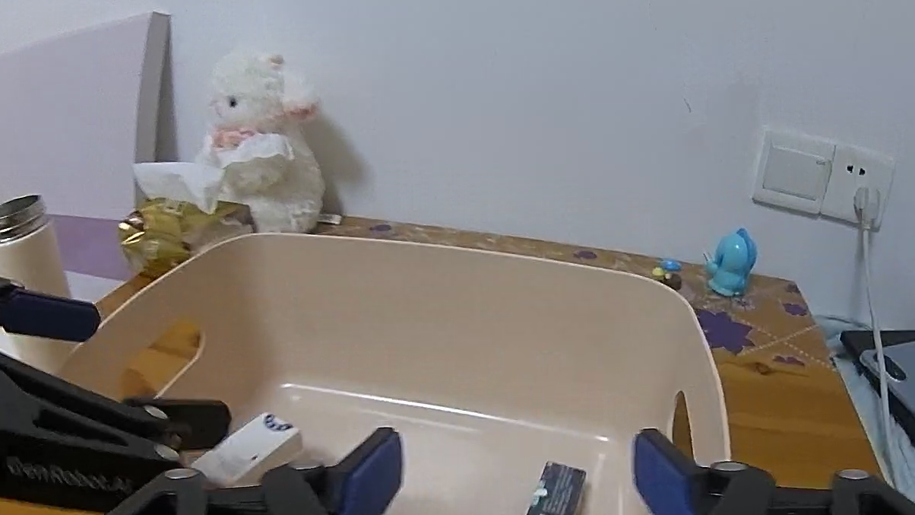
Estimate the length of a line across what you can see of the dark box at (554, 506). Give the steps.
Actual size ≈ 2.5 cm
Edges: (532, 501), (578, 513)
Apparent size = √((578 - 532)² + (513 - 501)²) = 48 px
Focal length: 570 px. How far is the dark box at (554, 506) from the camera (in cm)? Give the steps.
Distance = focal length · actual size / apparent size = 570 · 2.5 / 48 = 29.7 cm
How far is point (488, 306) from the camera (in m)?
0.344
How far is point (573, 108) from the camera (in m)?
0.597
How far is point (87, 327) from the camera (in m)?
0.198
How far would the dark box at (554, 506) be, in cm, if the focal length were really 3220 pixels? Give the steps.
Distance = focal length · actual size / apparent size = 3220 · 2.5 / 48 = 167.7 cm
